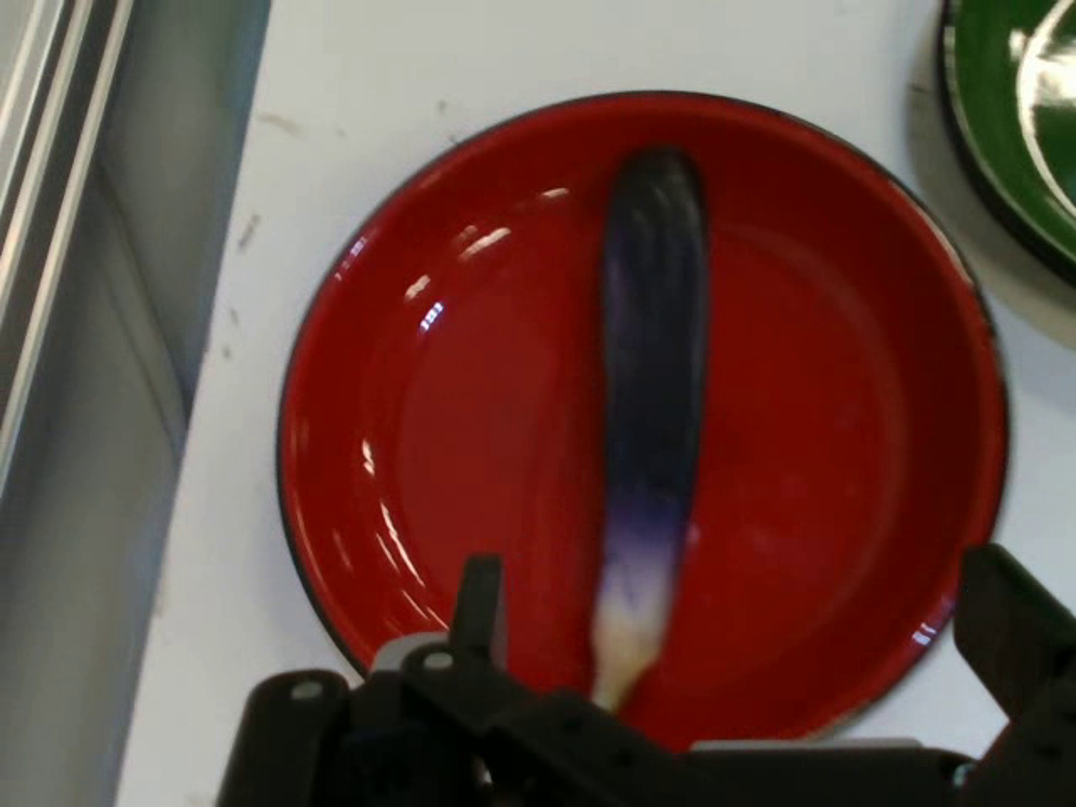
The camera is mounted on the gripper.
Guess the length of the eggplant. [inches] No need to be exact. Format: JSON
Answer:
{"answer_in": 7}
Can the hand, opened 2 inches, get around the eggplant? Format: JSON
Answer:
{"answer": true}
